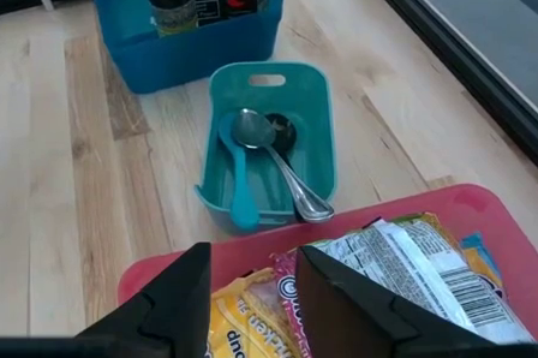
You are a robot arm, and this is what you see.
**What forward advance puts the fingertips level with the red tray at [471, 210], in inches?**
5.7 in

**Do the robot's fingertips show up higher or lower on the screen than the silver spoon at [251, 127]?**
lower

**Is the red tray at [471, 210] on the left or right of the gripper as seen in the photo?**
right

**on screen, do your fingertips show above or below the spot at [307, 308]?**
above

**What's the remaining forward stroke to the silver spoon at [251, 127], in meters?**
0.271 m

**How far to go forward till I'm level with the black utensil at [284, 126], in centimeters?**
27.8 cm

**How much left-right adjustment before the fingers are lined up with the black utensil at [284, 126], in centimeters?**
5.2 cm right

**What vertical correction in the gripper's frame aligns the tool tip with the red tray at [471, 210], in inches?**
1.8 in down

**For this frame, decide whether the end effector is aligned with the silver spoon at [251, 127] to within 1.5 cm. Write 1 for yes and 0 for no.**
0

